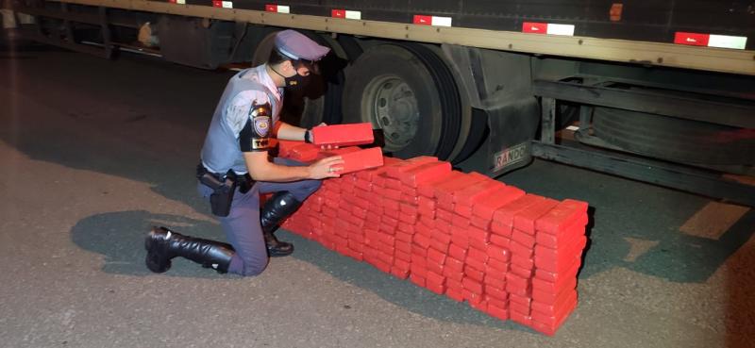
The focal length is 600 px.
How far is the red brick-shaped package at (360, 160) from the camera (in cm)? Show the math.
Endpoints: (338, 166), (383, 156)
Actual size: about 30.1 cm
Size in pixels = sqrt((383 - 338)^2 + (166 - 156)^2) = 46 px
Distance from the camera = focal length * actual size / size in pixels = 600 * 30.1 / 46 = 392.6 cm
